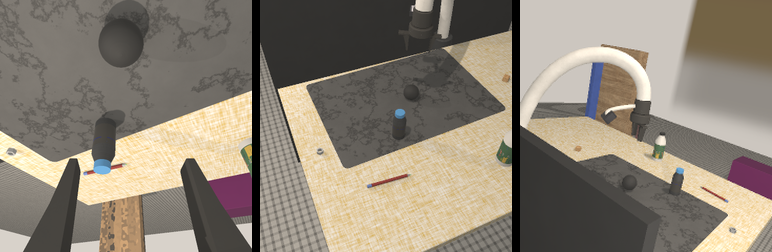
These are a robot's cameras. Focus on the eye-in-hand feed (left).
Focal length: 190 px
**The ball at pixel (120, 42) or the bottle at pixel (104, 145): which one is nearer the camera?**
The ball, it seems.

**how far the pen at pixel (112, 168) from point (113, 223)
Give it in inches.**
The distance is about 68.0 in.

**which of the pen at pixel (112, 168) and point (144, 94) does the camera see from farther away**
The pen at pixel (112, 168), I'd say.

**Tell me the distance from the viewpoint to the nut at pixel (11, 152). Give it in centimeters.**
Maybe 45.2 cm.

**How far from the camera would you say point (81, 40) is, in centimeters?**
It's 26.5 cm away.

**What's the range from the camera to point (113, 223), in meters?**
Depth: 1.986 m.

